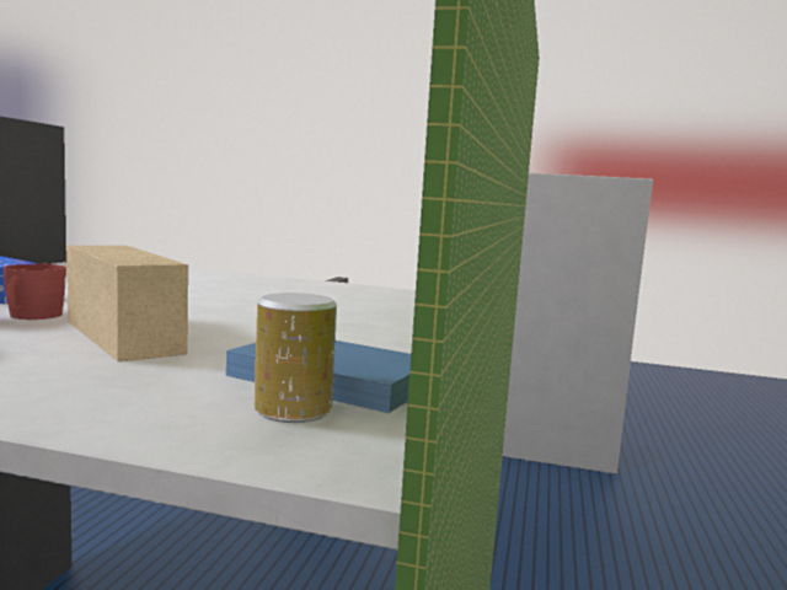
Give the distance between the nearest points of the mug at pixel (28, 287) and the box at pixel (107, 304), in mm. 32 mm
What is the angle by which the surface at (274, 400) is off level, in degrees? 90°
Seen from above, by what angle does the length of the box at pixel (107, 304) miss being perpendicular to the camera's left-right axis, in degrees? 40°
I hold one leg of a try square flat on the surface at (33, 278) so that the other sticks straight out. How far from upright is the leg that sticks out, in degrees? 88°
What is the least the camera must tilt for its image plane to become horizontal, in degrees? 81°
